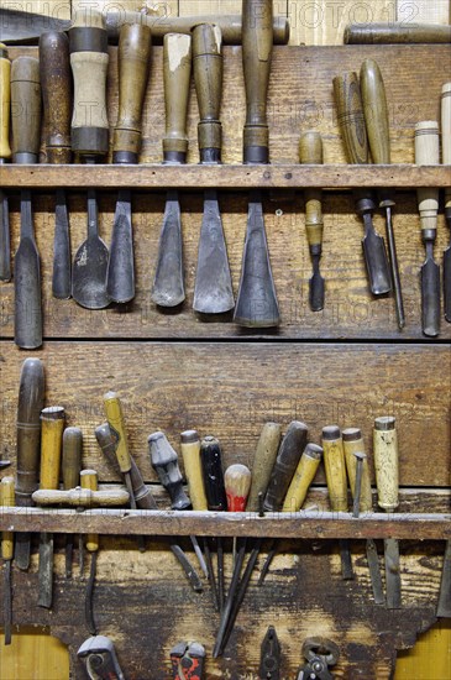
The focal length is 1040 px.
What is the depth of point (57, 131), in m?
1.090
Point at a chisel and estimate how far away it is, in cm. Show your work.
Location: (210, 155)
Opposite edges: (205, 24), (213, 313)
Size in pixels = sqrt((213 - 205)^2 + (313 - 24)^2) = 289 px
True size: about 30.3 cm
Depth = focal length * true size / size in pixels = 1040 * 30.3 / 289 = 109.0 cm
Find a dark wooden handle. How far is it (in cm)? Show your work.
Location: (131, 90)
Opposite edges: (125, 162), (136, 24)
Size in pixels = sqrt((136 - 125)^2 + (162 - 24)^2) = 138 px
True size: about 14.5 cm
Depth = focal length * true size / size in pixels = 1040 * 14.5 / 138 = 109.3 cm
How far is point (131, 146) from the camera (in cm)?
109.0
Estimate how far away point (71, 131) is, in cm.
109.2
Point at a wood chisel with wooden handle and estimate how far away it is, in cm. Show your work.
Location: (26, 218)
Opposite edges: (24, 57), (29, 349)
Size in pixels = sqrt((29 - 24)^2 + (349 - 57)^2) = 292 px
True size: about 30.8 cm
Depth = focal length * true size / size in pixels = 1040 * 30.8 / 292 = 109.7 cm
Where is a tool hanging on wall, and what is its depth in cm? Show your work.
Location: (57, 145)
Opposite edges: (54, 31), (64, 298)
Size in pixels = sqrt((64 - 54)^2 + (298 - 31)^2) = 267 px
True size: about 27.9 cm
Depth = focal length * true size / size in pixels = 1040 * 27.9 / 267 = 108.7 cm
